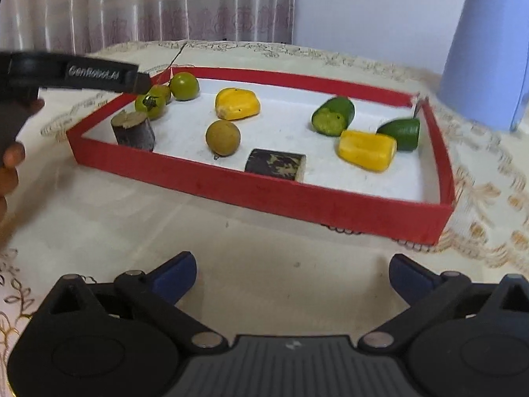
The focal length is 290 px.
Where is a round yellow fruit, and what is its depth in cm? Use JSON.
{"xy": [222, 134], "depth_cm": 22.8}
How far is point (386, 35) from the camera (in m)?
1.035
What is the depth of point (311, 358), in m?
0.051
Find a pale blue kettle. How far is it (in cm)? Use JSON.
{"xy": [489, 69], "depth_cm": 32.1}
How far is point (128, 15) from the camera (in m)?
0.775
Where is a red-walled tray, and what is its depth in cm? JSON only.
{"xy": [415, 221], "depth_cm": 16.4}
